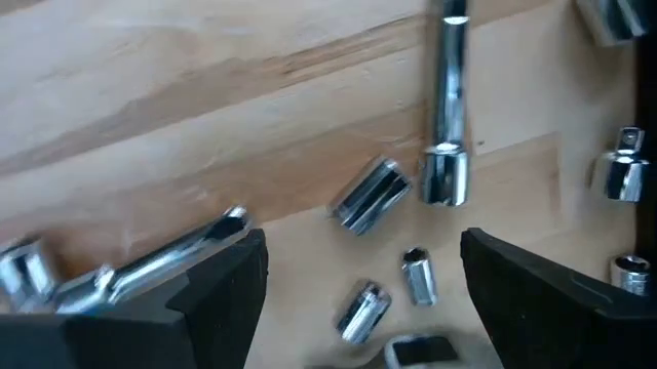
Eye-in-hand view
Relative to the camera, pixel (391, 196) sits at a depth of 11.6 cm.
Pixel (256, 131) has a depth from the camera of 11.1 cm.
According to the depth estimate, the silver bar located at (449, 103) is 11.0 cm from the camera.
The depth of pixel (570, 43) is 11.0 cm.
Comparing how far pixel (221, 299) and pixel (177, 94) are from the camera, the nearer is pixel (221, 299).
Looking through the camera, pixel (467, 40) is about 10.6 cm away.
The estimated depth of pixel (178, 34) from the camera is 10.0 cm.
